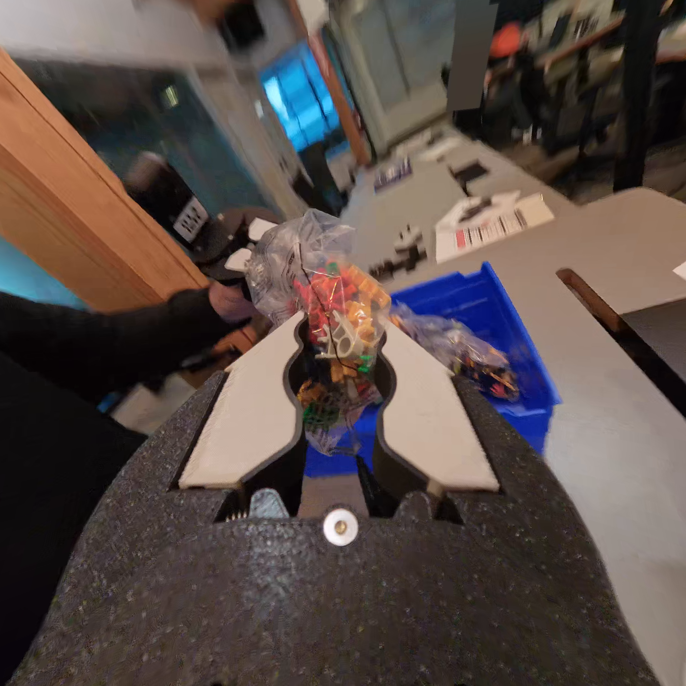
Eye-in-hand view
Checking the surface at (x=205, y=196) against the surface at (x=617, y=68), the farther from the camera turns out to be the surface at (x=205, y=196).
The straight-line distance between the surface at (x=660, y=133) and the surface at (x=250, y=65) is 5.63 m.
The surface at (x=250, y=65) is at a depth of 4.81 m.
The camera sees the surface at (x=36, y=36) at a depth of 1.88 m.
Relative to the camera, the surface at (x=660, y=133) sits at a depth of 2.16 m.
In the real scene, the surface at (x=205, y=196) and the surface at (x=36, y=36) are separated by 1.46 m, point to point.
